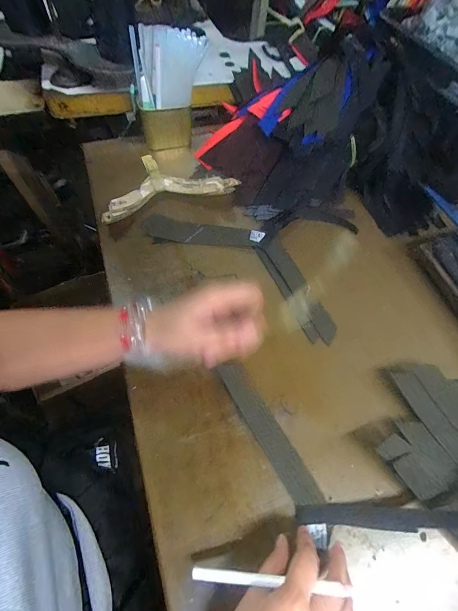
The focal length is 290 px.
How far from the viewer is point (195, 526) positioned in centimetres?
31.1

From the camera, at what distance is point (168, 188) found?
21.19 inches

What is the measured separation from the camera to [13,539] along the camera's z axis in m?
0.184

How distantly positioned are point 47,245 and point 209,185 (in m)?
0.750

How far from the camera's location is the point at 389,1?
2.100 feet

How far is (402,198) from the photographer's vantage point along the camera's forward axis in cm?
55.4

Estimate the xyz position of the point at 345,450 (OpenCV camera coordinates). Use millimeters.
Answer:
(141, 176, 356)

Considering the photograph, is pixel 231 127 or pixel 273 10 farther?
pixel 273 10

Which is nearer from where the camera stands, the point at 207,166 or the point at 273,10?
the point at 207,166

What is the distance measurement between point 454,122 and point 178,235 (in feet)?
1.617

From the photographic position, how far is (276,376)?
0.390 metres

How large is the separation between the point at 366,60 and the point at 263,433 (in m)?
0.609

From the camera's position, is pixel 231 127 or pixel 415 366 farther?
pixel 231 127

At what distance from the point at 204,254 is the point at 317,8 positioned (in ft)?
2.687

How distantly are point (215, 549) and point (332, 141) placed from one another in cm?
61.0

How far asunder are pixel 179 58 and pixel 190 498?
2.328ft

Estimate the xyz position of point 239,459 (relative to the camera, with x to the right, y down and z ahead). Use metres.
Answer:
(0.012, 0.180, 0.344)

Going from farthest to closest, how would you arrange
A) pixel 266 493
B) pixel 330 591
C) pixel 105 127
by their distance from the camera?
1. pixel 105 127
2. pixel 266 493
3. pixel 330 591

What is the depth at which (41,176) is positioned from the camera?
0.782 meters

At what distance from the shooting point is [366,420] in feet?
1.224

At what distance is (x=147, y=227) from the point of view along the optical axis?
0.505 metres

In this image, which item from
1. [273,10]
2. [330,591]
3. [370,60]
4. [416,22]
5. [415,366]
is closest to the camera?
[330,591]

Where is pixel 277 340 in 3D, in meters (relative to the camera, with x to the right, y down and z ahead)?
(0.068, 0.049, 0.409)
